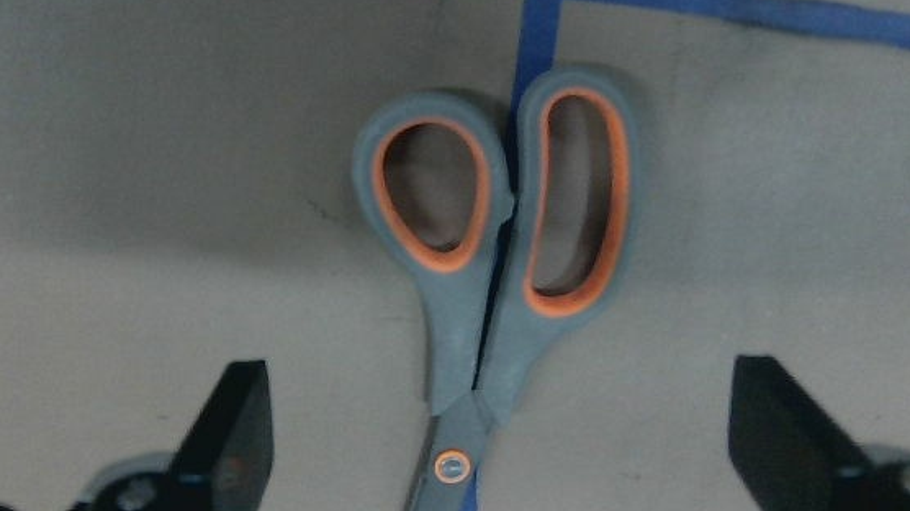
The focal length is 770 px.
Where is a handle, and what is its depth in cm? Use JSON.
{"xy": [527, 318], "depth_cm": 21.5}
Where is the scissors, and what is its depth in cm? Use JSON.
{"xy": [473, 387], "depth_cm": 22.2}
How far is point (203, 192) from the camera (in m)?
0.205
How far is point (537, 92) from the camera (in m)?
0.199
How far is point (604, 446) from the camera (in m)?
0.234
